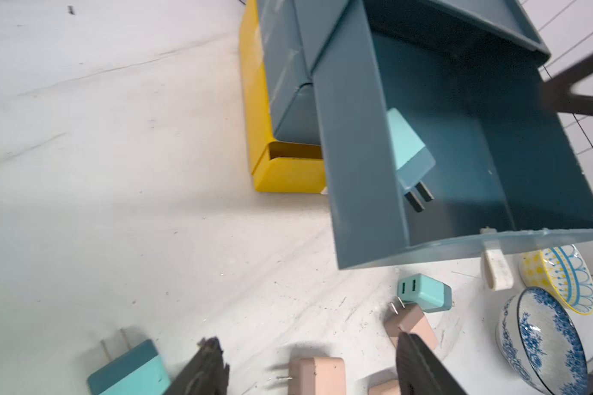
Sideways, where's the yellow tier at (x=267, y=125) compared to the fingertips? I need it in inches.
Approximately 1.3 inches to the left.

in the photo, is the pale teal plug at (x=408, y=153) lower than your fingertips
No.

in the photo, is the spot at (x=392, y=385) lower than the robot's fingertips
Yes.

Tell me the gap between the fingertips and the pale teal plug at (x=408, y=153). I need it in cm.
That's about 12.1 centimeters.

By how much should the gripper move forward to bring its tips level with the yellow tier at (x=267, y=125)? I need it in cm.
20.2 centimeters in the pointing direction.

